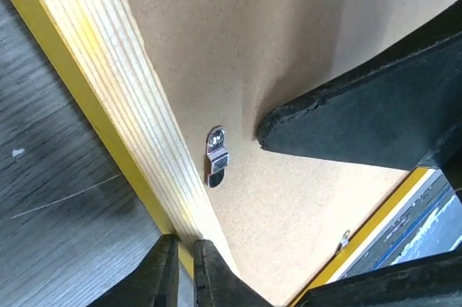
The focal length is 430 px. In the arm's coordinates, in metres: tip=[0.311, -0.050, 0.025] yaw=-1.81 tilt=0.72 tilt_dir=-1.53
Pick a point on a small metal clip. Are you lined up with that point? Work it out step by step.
Small metal clip: pixel (215, 148)
Going straight down, the gripper lands at: (155, 219)
Gap right in the image ~ 0.024 m
Gap up in the image ~ 0.024 m
Image right, in the arm's axes = (cos(yaw), sin(yaw)) = (cos(-1.81), sin(-1.81)) = (-0.237, -0.972)
Image up, in the arm's axes = (-sin(yaw), cos(yaw)) = (0.972, -0.237)
Move = gap right * image right + gap up * image up = 0.024 * (-0.237, -0.972) + 0.024 * (0.972, -0.237) = (0.018, -0.029) m
Goal = tip + move = (0.311, -0.050) + (0.018, -0.029) = (0.329, -0.079) m
Length of the move = sqrt(0.018**2 + (-0.029)**2) = 0.034 m
Lined up (within 0.02 m)? 0.034 >= 0.02, so no
